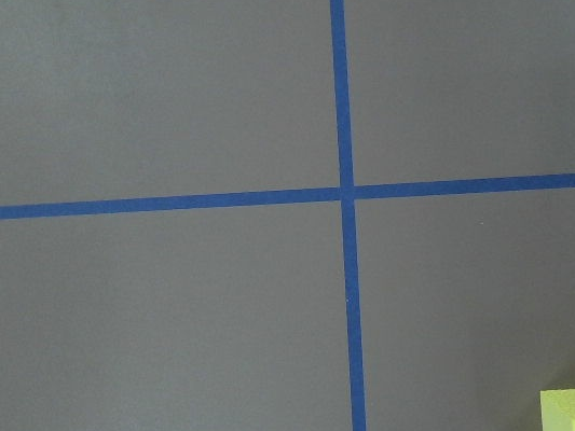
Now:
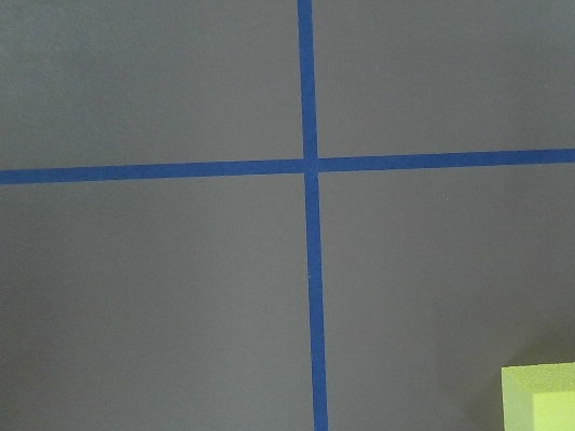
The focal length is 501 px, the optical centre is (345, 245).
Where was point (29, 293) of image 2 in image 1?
[85, 317]
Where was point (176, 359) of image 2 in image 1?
[220, 380]
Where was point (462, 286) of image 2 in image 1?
[498, 309]
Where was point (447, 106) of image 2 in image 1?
[480, 132]
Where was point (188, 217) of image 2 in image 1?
[231, 244]
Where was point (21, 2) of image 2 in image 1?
[77, 47]
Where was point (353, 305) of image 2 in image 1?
[390, 328]
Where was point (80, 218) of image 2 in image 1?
[131, 246]
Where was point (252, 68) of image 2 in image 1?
[291, 101]
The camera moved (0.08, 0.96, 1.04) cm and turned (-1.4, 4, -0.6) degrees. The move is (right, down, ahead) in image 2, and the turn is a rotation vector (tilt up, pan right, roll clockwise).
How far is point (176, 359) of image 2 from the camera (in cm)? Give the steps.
In image 1: (220, 380)
Lens distortion: small
Without the rotation = (220, 380) rotated by (1.4, -4, 0.6) degrees = (182, 368)
Shift in y = 368 - 359 = 9 px, too small to triangulate
Depth ~ 35.9 cm
